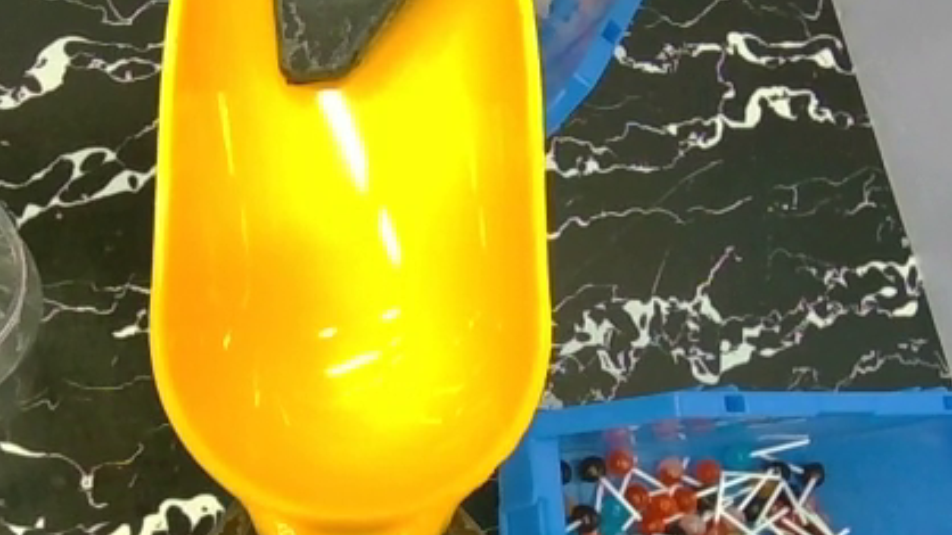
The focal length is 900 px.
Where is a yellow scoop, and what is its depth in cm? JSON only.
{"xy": [347, 317], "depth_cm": 14.1}
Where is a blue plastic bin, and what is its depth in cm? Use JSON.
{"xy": [921, 467], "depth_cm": 46.2}
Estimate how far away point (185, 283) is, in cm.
13.3
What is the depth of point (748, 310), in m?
0.536
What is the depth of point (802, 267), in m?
0.559
